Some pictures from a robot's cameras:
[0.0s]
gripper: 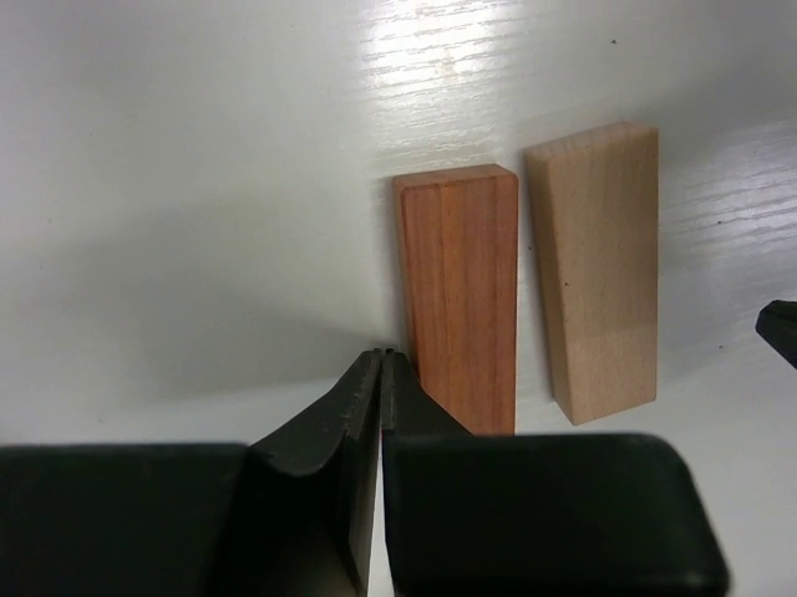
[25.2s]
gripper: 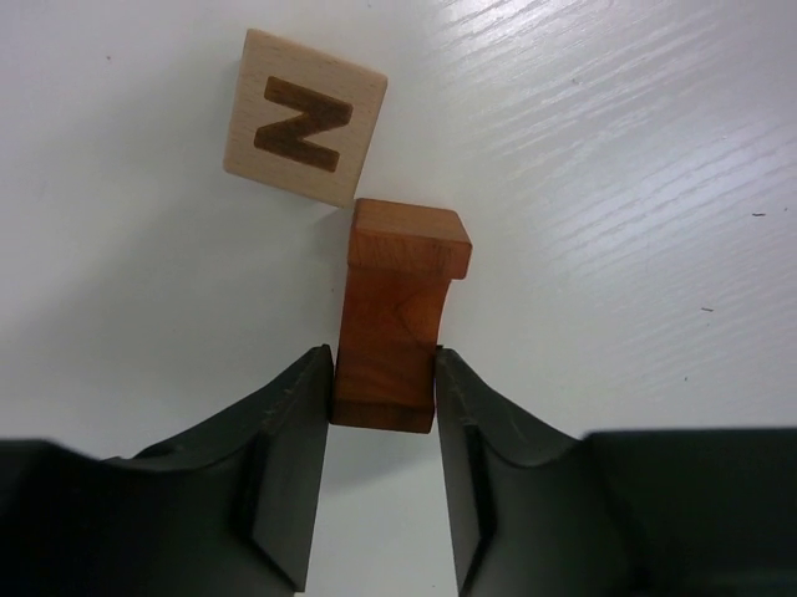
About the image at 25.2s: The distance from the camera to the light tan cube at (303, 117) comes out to 10.4 cm.
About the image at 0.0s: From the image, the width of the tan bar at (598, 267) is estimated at 3.3 cm.
